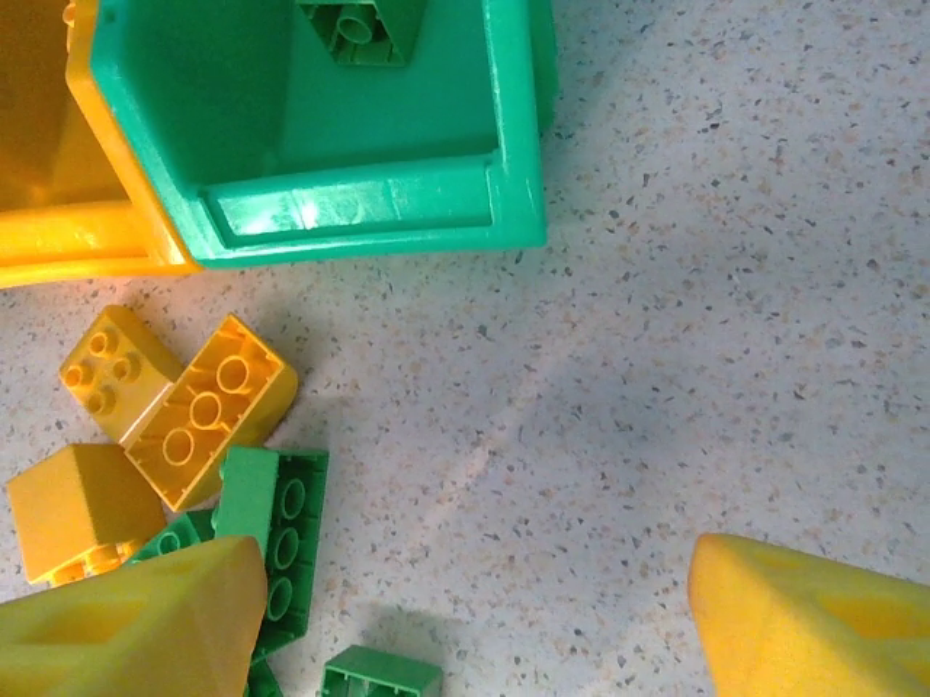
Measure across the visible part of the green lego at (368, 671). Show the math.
Real size ≈ 3.5 cm
Edges: (324, 671), (441, 671)
Apparent size = 441 - 324 = 117 px
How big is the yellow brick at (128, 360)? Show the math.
Real size ≈ 3.6 cm
Edges: (88, 409), (151, 334)
Apparent size = sqrt((151 - 88)^2 + (409 - 334)^2) = 98 px
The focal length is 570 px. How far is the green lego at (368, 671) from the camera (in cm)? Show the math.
Depth = focal length * real size / apparent size = 570 * 3.5 / 117 = 17.1 cm
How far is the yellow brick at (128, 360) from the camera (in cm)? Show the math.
Depth = focal length * real size / apparent size = 570 * 3.6 / 98 = 20.9 cm
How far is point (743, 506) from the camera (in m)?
0.166
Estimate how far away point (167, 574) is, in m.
0.076
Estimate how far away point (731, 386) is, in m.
0.172
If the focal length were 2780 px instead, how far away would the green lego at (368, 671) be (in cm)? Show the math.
Depth = focal length * real size / apparent size = 2780 * 3.5 / 117 = 83.2 cm
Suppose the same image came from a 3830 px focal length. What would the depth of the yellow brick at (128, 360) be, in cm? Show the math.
Depth = focal length * real size / apparent size = 3830 * 3.6 / 98 = 140.7 cm
